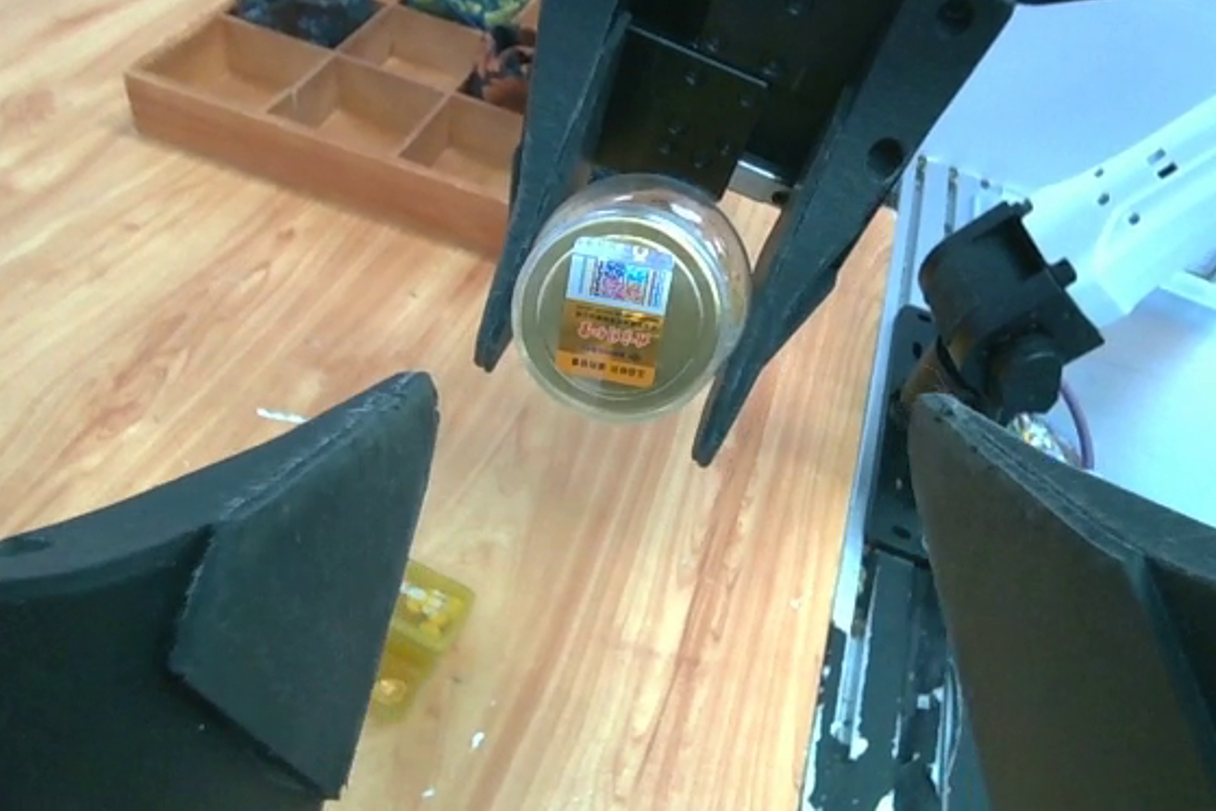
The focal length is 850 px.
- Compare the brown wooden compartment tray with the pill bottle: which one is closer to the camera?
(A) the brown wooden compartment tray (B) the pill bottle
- (B) the pill bottle
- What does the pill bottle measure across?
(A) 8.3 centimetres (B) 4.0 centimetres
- (B) 4.0 centimetres
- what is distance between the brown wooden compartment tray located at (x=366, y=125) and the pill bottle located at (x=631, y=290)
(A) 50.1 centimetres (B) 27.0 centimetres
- (A) 50.1 centimetres
